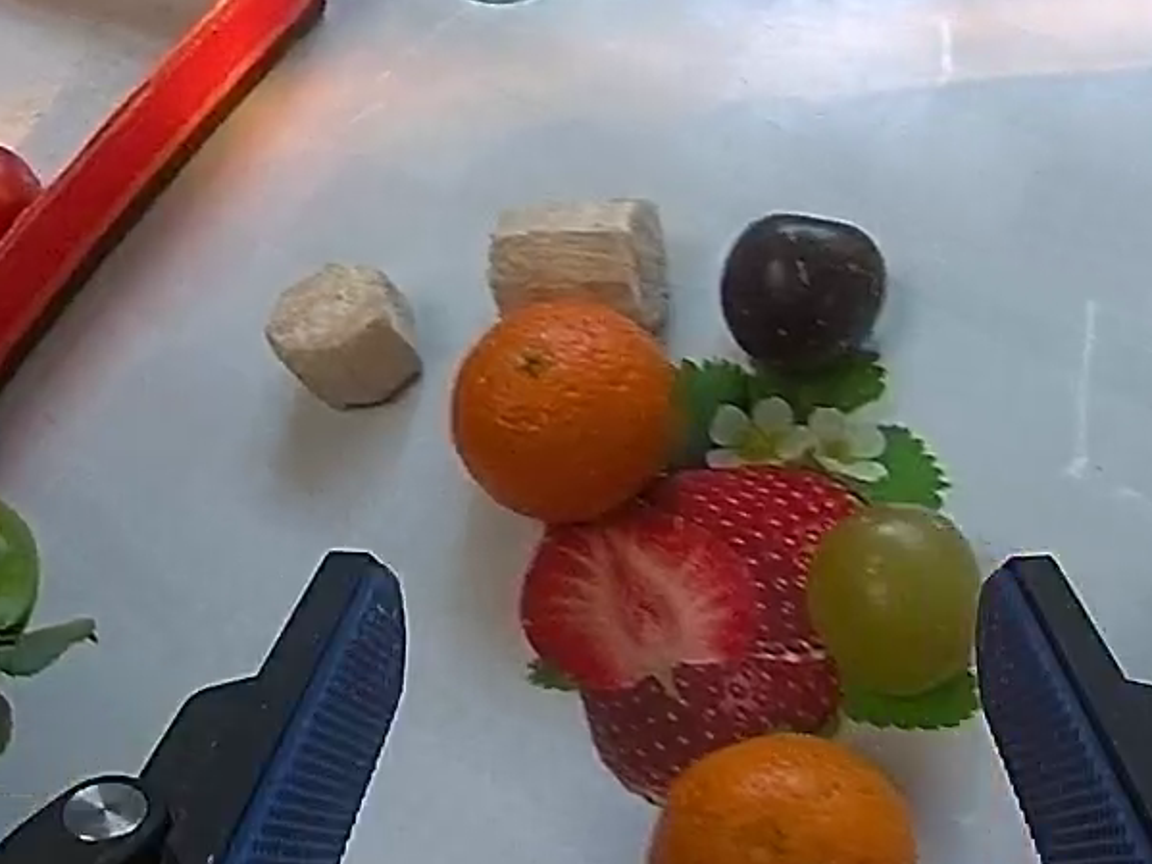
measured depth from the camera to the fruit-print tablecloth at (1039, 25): 0.25 m
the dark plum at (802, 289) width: 0.03 m
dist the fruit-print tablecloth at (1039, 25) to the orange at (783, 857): 0.19 m
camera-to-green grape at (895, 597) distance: 0.16 m
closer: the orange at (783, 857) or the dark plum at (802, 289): the orange
